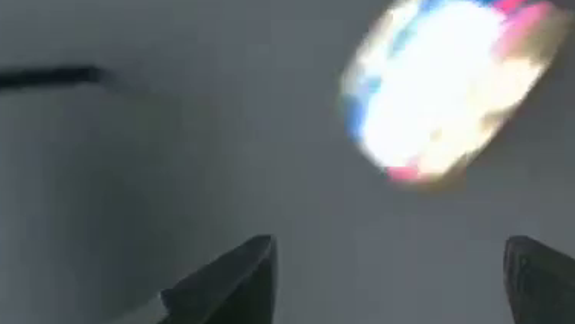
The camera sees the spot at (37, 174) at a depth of 381 millimetres.
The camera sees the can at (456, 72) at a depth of 157 millimetres.
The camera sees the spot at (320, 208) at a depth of 281 millimetres.
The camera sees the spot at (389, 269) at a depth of 268 millimetres.
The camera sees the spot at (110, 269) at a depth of 368 millimetres.
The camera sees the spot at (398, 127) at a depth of 170 millimetres.
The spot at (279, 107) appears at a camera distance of 280 millimetres.
